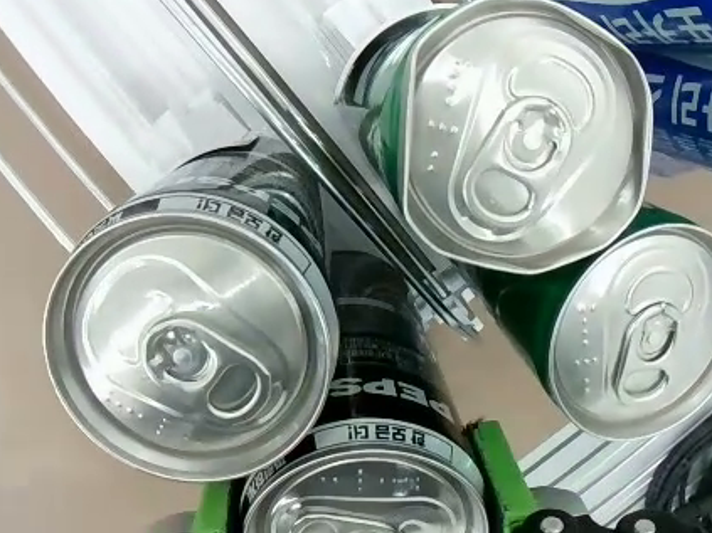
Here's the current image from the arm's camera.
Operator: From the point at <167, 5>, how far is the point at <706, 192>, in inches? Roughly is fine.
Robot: about 10 inches
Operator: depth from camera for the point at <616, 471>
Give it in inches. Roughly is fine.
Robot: about 19 inches
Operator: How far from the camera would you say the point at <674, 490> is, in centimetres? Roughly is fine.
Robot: about 47 centimetres
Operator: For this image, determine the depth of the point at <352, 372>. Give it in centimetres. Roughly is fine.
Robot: about 14 centimetres
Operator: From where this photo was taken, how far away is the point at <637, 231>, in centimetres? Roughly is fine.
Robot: about 11 centimetres
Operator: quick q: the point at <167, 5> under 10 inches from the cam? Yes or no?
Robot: yes
